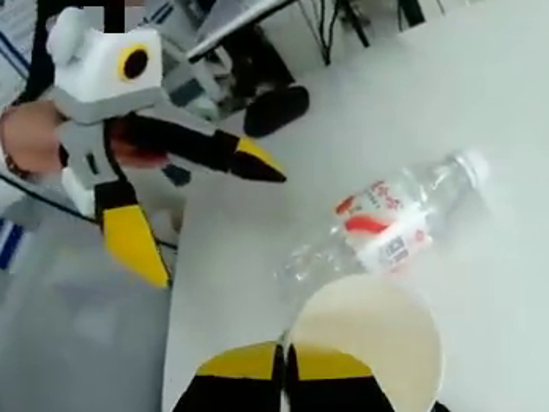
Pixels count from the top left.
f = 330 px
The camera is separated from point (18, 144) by 7.9 inches.
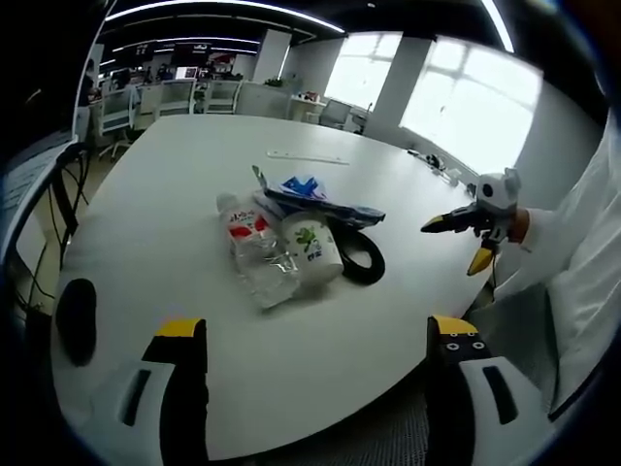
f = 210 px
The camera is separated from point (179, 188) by 12.6 inches.
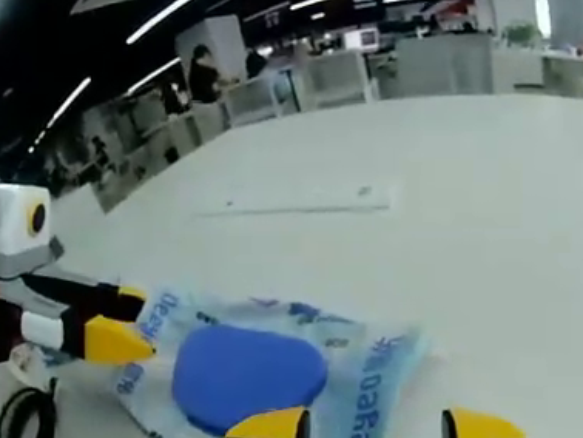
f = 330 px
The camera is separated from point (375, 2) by 104.2 inches.
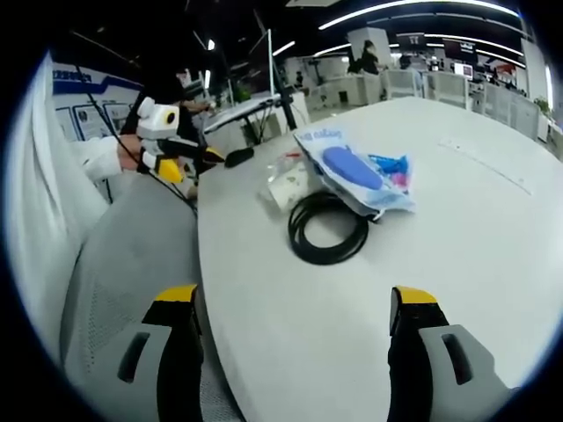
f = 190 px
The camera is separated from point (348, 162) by 10.4 inches.
